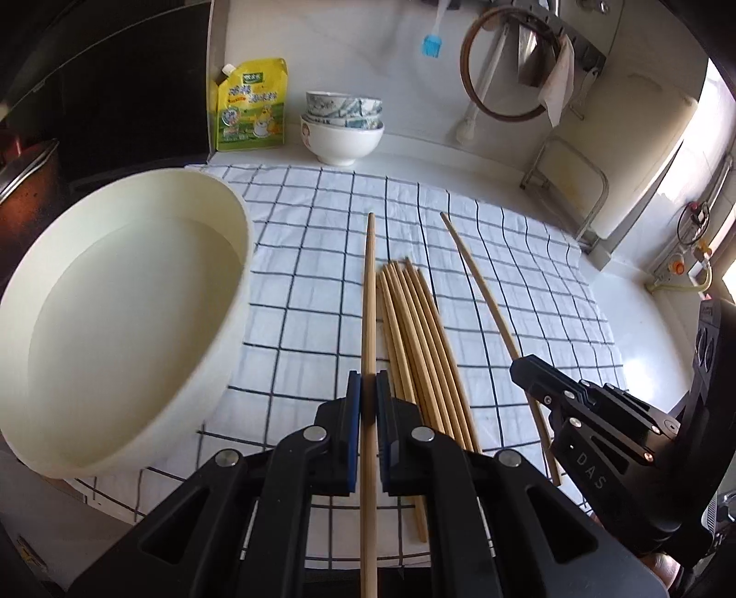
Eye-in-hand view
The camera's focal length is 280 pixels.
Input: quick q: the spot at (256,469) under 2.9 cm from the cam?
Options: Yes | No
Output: No
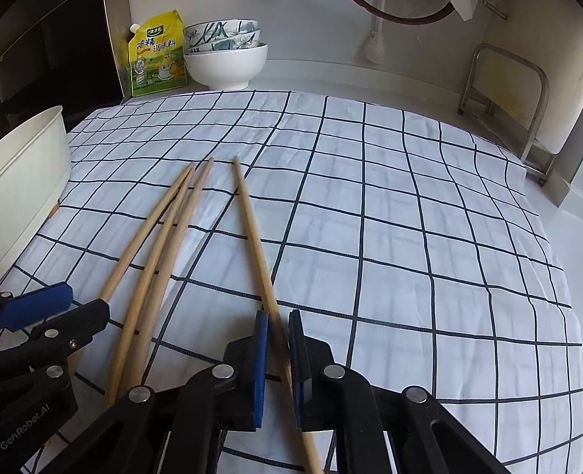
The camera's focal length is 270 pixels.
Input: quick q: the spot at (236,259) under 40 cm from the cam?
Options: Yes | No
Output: Yes
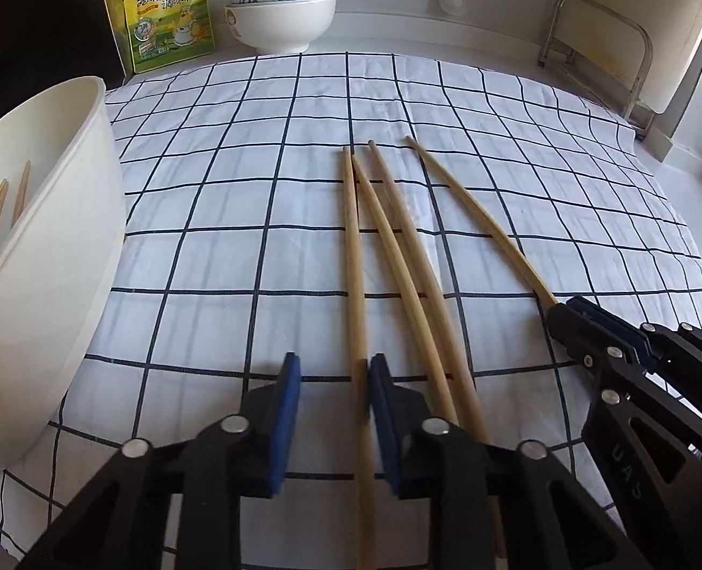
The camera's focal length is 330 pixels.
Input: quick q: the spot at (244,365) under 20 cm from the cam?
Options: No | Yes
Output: Yes
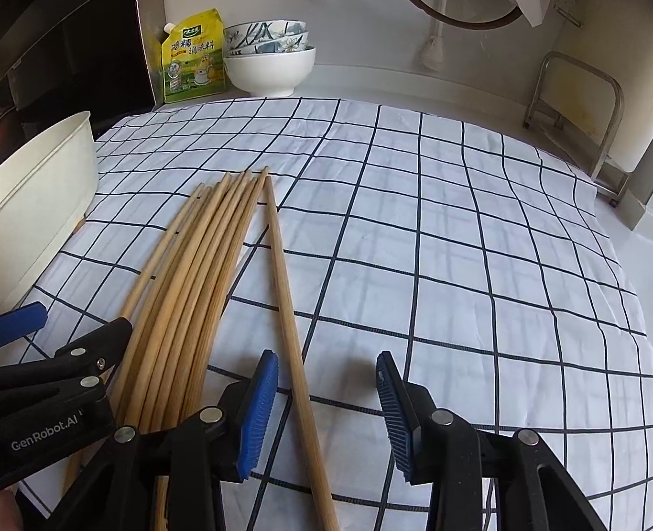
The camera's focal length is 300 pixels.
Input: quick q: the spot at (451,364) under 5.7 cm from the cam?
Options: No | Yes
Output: No
